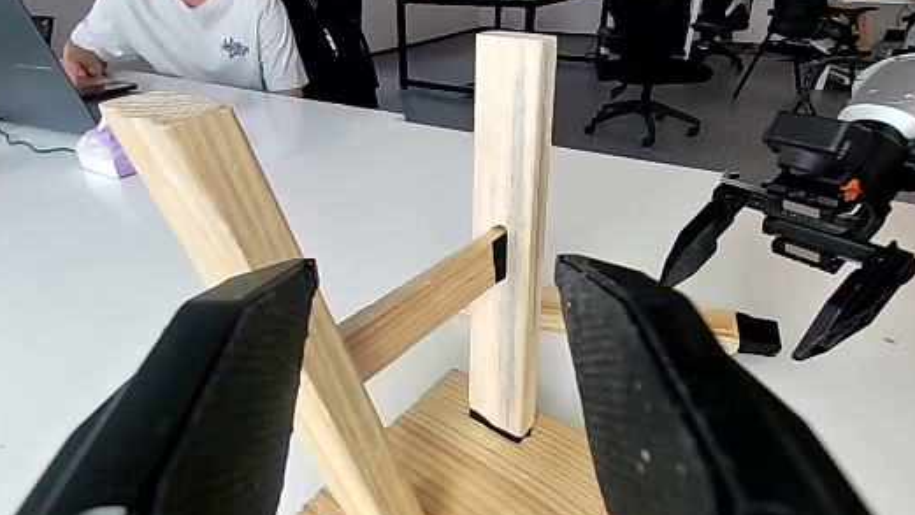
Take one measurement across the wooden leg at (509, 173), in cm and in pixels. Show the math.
True span ≈ 21.1 cm
Opposite edges: (494, 428), (518, 35)
Span in the image = √((518 − 494)² + (428 − 35)²) = 394 px
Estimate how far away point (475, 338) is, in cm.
29.6
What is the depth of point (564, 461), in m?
0.293
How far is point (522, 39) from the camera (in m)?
0.242
